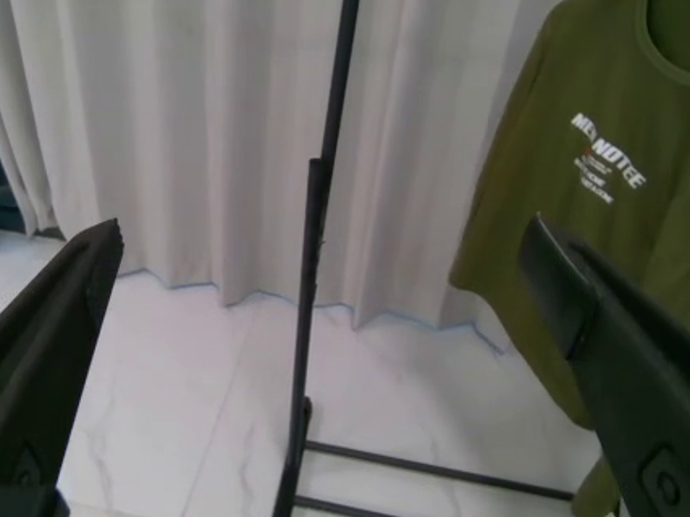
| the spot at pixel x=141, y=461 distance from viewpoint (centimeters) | 113 |
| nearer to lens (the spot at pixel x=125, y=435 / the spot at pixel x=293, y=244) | spot at pixel x=125, y=435 |
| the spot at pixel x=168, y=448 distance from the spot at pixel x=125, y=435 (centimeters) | 11 |
